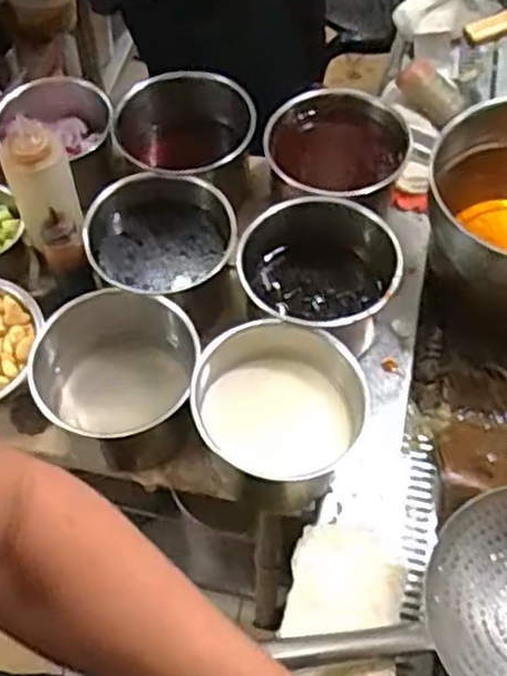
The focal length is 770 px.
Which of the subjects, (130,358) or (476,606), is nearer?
(476,606)

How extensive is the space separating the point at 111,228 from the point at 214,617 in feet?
1.846

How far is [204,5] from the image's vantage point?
3.536 ft

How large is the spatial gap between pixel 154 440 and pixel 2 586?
1.376 ft

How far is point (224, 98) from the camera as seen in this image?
99.3cm

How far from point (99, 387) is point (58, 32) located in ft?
3.332

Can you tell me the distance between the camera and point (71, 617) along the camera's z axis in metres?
0.421

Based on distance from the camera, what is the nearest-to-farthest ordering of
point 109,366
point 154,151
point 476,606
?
point 476,606 → point 109,366 → point 154,151

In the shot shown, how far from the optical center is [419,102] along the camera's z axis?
105.3 centimetres

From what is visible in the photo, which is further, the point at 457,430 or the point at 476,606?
the point at 457,430

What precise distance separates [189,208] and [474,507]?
44.7 centimetres

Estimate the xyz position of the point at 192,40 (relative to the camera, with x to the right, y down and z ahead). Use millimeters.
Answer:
(-94, -445, 1149)

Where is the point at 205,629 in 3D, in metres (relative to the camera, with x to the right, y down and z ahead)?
(-0.028, 0.163, 0.435)

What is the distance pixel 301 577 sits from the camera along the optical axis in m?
0.763

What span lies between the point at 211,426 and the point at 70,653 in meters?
0.404

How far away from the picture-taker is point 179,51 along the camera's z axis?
117.0 centimetres

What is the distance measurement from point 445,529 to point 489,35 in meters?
0.600

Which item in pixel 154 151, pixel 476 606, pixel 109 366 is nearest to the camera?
pixel 476 606

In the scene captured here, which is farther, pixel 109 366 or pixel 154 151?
pixel 154 151

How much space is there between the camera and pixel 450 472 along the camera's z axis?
0.846m

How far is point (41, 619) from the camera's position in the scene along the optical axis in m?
0.425

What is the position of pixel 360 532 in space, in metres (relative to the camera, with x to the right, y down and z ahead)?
(0.106, 0.197, 0.799)

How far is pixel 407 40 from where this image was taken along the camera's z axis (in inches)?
43.91
